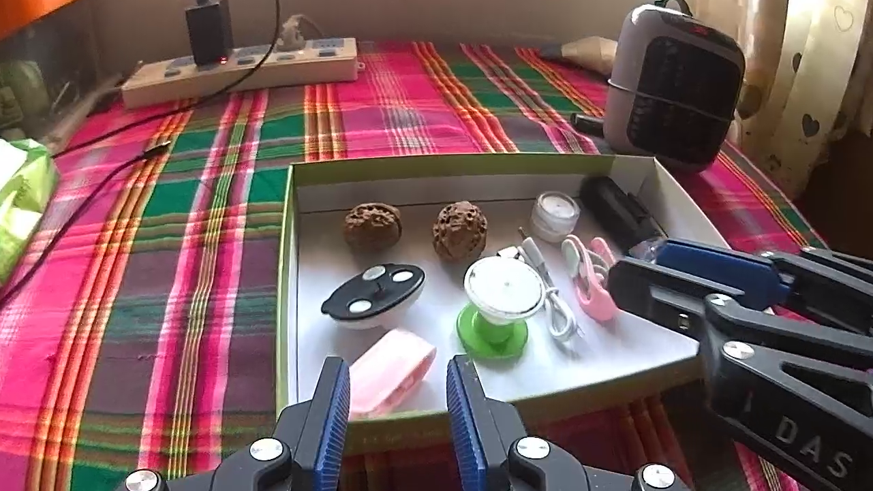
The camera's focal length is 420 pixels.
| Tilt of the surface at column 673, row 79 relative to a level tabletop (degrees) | 84 |
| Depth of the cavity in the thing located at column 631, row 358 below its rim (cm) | 3.5 |
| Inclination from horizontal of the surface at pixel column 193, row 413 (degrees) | 0 |
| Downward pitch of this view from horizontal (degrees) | 44 |
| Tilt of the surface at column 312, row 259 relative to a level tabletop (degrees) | 1 |
